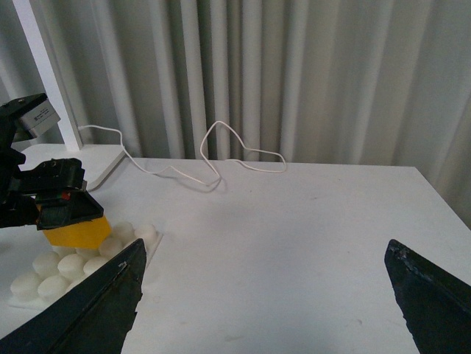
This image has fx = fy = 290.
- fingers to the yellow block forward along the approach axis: 16.4 cm.
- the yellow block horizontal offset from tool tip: Left 16.9 cm.
